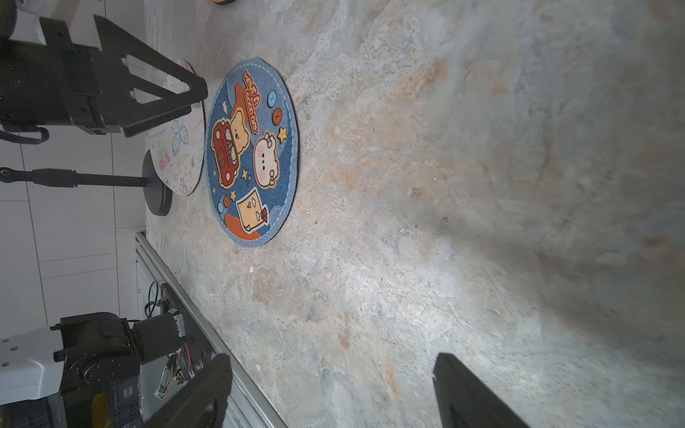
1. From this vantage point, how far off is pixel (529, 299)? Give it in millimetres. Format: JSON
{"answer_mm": 118}
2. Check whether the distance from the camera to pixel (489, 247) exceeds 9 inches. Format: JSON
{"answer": false}
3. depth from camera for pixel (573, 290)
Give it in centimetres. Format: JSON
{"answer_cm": 10.7}
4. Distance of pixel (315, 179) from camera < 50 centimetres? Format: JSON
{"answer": true}
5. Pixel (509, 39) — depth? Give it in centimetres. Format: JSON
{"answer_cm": 11.4}
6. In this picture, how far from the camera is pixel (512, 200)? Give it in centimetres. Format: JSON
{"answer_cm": 11.9}
